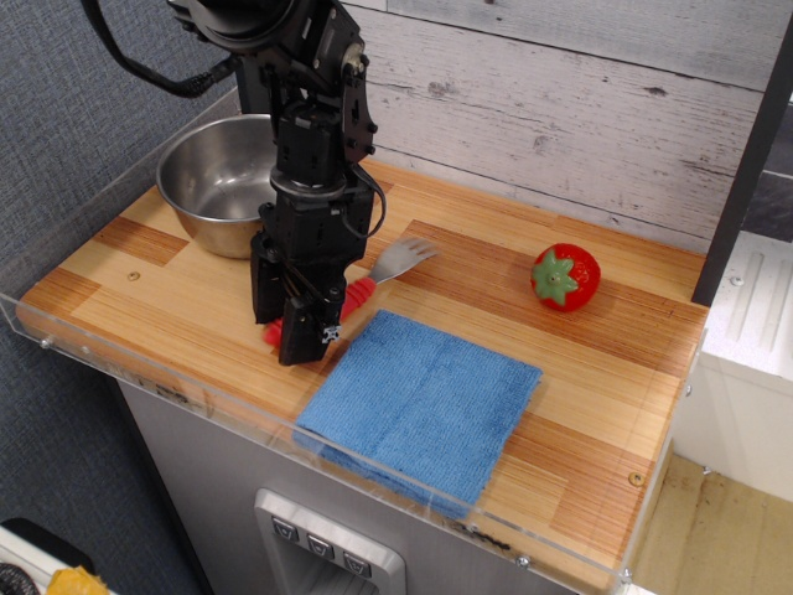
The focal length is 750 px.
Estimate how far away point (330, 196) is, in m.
0.387
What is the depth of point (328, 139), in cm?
37.0
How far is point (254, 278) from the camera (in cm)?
45.3
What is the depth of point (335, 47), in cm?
32.9
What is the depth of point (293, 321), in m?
0.407
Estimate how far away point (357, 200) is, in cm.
40.4
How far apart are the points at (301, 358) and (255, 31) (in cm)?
20.6
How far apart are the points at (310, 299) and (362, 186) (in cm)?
6.6
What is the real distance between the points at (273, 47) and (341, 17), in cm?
5.2
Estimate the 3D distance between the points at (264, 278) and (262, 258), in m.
0.015
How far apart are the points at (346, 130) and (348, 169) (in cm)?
2.6
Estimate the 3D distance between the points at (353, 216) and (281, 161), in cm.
4.9
